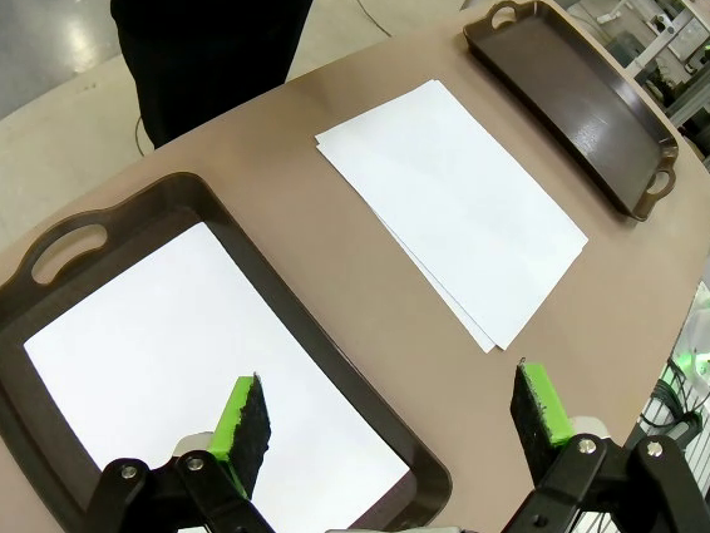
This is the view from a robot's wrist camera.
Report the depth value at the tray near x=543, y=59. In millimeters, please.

That's 678 millimeters.

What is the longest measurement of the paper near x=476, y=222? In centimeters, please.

About 29.8 centimeters.

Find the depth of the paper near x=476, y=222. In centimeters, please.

It's roughly 50.4 centimeters from the lens.

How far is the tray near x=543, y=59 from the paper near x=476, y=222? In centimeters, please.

Somewhere around 37.4 centimeters.

